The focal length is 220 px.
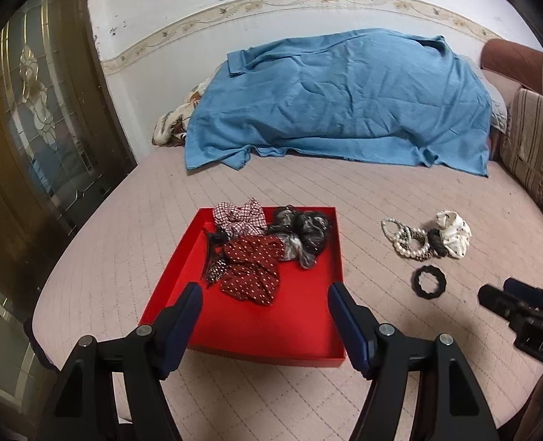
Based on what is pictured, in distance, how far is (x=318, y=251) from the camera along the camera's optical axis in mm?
287

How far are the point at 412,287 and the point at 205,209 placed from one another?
0.36m

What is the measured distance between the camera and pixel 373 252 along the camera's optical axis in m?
0.31

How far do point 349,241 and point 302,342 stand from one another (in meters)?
0.17

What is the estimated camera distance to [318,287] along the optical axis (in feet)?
0.89

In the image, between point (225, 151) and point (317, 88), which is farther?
point (225, 151)

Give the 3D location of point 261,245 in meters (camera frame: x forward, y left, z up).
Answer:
(0.276, 0.013, -0.031)

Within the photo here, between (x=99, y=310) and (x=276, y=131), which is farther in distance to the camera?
(x=276, y=131)

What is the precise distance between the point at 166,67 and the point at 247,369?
1.15 m

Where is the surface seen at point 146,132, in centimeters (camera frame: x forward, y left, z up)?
(103.1, 69.8, 50.4)

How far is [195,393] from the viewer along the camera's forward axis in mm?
178

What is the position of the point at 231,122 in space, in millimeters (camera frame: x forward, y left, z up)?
(582, 114, 282)

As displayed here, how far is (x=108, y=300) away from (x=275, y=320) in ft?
0.94

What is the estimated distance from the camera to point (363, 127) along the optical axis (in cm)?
51.6

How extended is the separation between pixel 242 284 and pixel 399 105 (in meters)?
0.57

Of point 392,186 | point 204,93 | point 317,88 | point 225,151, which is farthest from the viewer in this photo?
point 204,93

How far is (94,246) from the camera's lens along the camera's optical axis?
1.336ft

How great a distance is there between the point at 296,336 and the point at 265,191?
31.1 centimetres

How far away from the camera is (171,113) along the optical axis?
2.453 ft

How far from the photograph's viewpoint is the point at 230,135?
592 millimetres

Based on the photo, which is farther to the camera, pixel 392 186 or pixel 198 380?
pixel 392 186

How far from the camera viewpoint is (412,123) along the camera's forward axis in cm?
46.3

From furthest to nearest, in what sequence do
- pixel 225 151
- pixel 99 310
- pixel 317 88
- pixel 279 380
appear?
pixel 225 151
pixel 317 88
pixel 99 310
pixel 279 380
